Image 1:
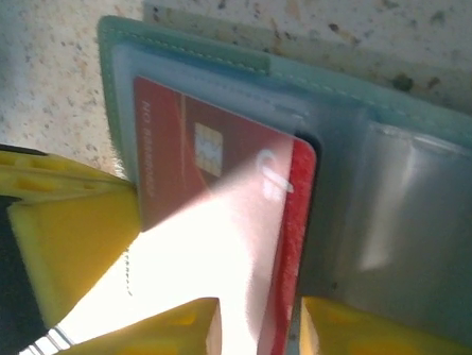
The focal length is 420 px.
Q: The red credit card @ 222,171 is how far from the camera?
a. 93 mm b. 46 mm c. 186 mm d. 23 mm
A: a.
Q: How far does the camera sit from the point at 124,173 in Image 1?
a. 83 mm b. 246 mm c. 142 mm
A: c.
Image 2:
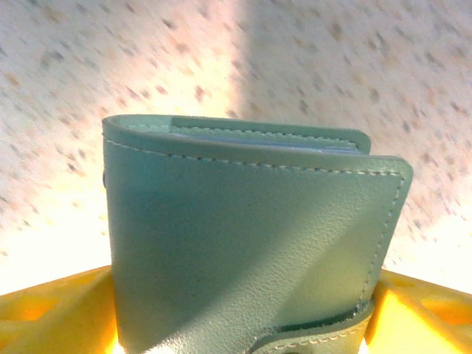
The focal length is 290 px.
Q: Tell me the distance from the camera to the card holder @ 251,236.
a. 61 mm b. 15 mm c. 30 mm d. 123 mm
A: a.
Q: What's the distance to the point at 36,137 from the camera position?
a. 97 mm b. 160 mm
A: a.
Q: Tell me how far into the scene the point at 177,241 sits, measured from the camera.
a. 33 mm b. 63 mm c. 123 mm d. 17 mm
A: b.
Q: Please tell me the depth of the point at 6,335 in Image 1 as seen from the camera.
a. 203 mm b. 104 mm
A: b.
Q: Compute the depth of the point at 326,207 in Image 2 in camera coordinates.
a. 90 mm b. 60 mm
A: b.
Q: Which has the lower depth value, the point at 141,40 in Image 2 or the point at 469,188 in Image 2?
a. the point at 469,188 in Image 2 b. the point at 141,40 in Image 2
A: b.
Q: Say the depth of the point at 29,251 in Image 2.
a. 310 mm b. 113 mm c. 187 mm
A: b.
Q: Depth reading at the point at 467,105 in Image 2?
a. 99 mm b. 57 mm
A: a.
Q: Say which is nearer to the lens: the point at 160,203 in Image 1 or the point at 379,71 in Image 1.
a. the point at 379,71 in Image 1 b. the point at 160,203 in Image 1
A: a.
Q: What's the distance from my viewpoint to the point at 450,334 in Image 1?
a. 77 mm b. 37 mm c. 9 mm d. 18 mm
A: a.
